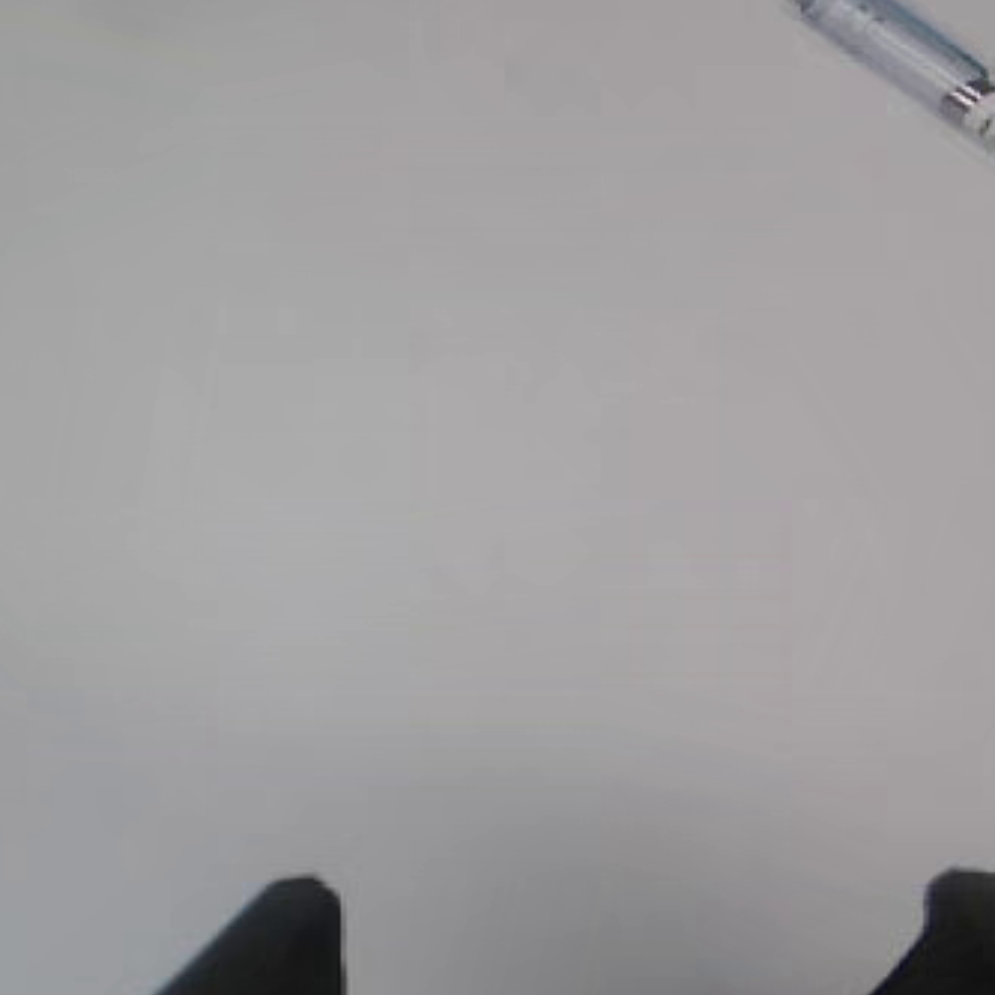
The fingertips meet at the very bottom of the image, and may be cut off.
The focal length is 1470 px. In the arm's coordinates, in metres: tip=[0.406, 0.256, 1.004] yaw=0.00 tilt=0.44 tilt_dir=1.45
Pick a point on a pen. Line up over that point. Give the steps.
Pen: pixel (844, 7)
Going straight down, the gripper lands at: (560, 792)
Error right in the image ≈ 0.068 m
Error up in the image ≈ 0.194 m
Image right, in the arm's axes = (cos(yaw), sin(yaw)) = (cos(0.00), sin(0.00)) = (1.000, 0.000)
Image up, in the arm's axes = (-sin(yaw), cos(yaw)) = (0.000, 1.000)
Move = error right × image right + error up × image up = 0.068 × (1.000, 0.000) + 0.194 × (0.000, 1.000) = (0.068, 0.194) m
Goal = tip + move = (0.406, 0.256) + (0.068, 0.194) = (0.474, 0.450) m
Length of the move = √(0.068² + 0.194²) = 0.206 m
Lined up before moving (within 0.02 m)? 0.206 ≥ 0.02, so no
